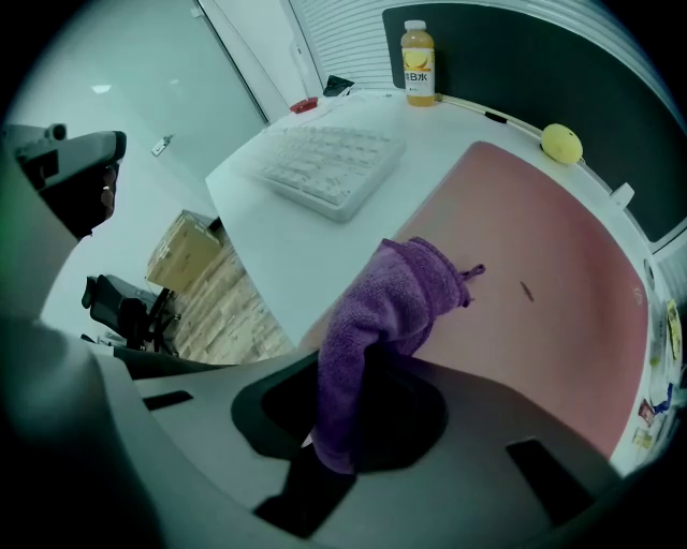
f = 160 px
<question>i need the depth for the spot at pixel (284, 311)
(Unit: millimetres)</question>
<answer>142 millimetres</answer>
<question>Give the depth of the spot at pixel (378, 135) relative to the camera. (Unit: millimetres)</question>
<answer>163 millimetres</answer>
<question>What is the depth value of the purple cloth near (382, 316) (millimetres)?</question>
<answer>88 millimetres</answer>
<question>Which has the lower depth value, the spot at pixel (456, 351) or the spot at pixel (426, 202)?</question>
<answer>The spot at pixel (456, 351)</answer>
<question>Which of these is closer to the viewer: the spot at pixel (423, 201) or the spot at pixel (304, 344)?</question>
<answer>The spot at pixel (304, 344)</answer>
<question>Between the spot at pixel (456, 351) and the purple cloth near (382, 316), how far is it (millimetres)?</question>
<answer>67 millimetres</answer>
